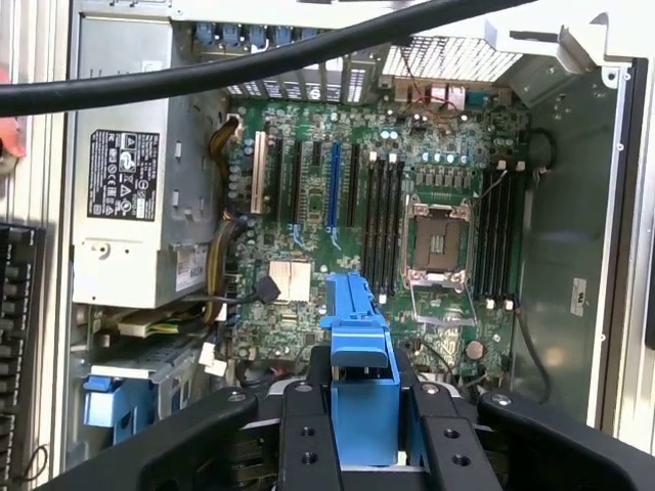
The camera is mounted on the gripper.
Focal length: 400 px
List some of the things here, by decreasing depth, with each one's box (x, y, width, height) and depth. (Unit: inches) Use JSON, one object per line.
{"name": "green motherboard", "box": [227, 92, 302, 284], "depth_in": 17.4}
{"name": "blue plastic bracket", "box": [84, 375, 73, 69], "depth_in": 12.9}
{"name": "blue plastic bracket", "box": [319, 273, 81, 192], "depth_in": 4.5}

